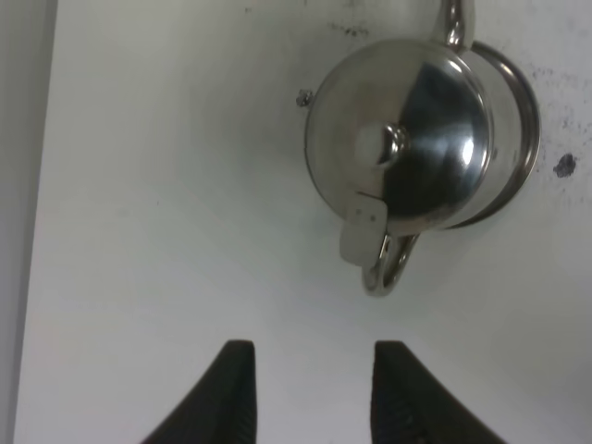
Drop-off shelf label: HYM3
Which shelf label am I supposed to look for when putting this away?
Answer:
Shelf label HYM3
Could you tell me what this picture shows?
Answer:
A shiny metal teapot with a lid, spout and handle sits on a pale, marked surface, with two dark gripper fingers reaching in from the bottom edge.
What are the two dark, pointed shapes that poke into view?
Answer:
They look like the fingers of the gripper that the camera is mounted on.
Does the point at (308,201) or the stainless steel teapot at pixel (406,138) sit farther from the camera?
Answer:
I'd go with the point at (308,201).
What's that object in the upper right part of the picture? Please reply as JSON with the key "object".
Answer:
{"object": "metal teapot"}
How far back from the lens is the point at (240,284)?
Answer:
It's roughly 391 millimetres from the lens.
